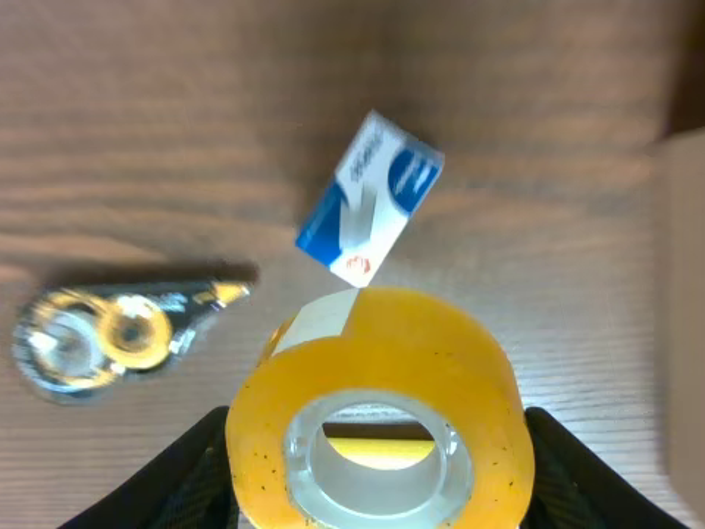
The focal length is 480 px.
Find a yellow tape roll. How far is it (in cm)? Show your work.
Location: (382, 346)
Endpoints: (231, 409), (520, 407)
Span in pixels = √((520 - 231)² + (409 - 407)²) = 289 px
Real span ≈ 4.9 cm
Depth = focal length × real span / span in pixels = 480 × 4.9 / 289 = 8.1 cm
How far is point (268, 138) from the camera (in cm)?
18.0
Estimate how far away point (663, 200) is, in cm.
17.4
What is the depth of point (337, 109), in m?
0.18
